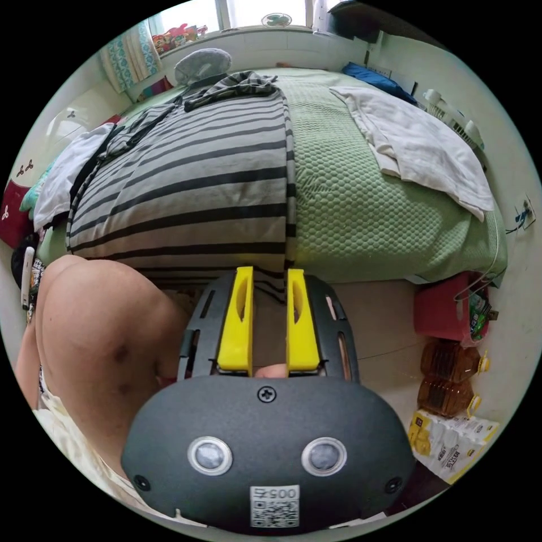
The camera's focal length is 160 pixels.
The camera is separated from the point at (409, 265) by 15 cm.
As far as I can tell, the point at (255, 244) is 15 cm from the camera.
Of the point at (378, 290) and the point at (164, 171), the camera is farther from the point at (378, 290).
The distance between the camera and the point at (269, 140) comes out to 13 cm.
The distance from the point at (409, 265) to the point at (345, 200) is 12 cm.
